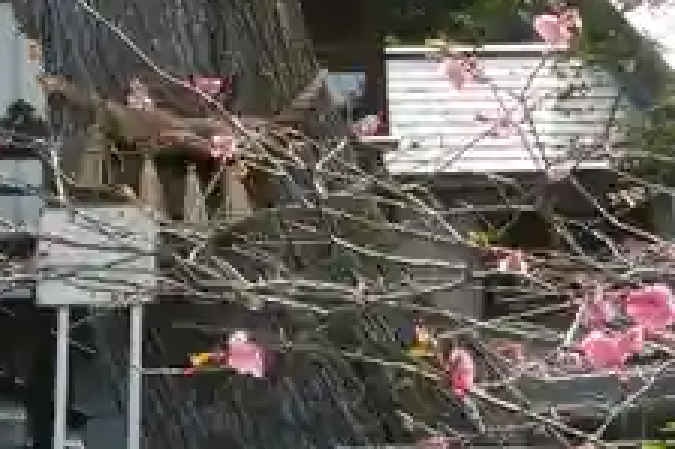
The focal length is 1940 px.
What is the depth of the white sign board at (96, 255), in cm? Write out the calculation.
Edge pixels: (35, 255), (157, 255)
Physical size ≈ 32.0 cm
Apparent size = 157 − 35 = 122 px
Depth = focal length × physical size / apparent size = 1940 × 32.0 / 122 = 508.9 cm
